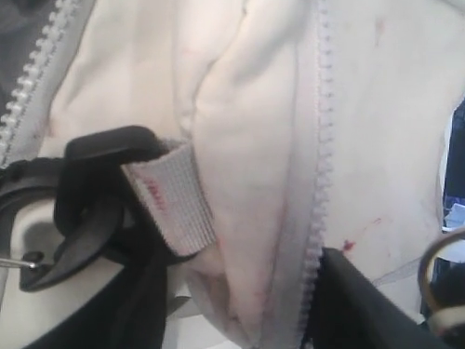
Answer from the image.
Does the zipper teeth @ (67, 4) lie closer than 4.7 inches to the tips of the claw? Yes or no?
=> yes
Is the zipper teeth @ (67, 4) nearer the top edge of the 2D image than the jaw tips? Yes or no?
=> yes
